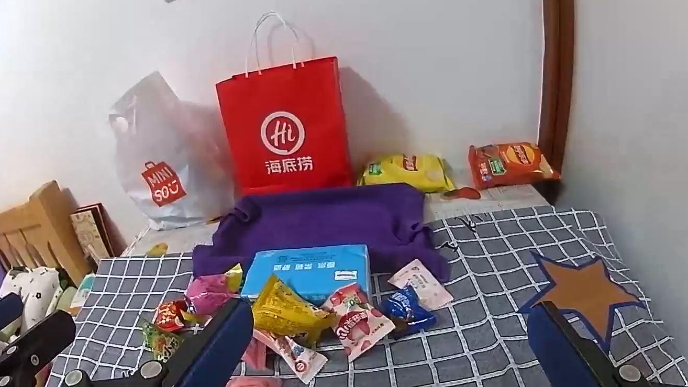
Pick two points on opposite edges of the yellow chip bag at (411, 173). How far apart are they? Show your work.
Actual span: about 16.9 cm
Edge pixels: (362, 173), (445, 173)
Apparent span = 445 - 362 = 83 px
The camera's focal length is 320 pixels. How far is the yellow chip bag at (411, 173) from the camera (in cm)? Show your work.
Depth = focal length * actual span / apparent span = 320 * 16.9 / 83 = 65.2 cm
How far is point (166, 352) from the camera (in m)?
0.290
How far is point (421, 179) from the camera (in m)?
0.631
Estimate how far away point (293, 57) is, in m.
0.584
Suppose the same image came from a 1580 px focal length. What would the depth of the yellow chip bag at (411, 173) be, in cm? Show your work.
Depth = focal length * actual span / apparent span = 1580 * 16.9 / 83 = 321.7 cm
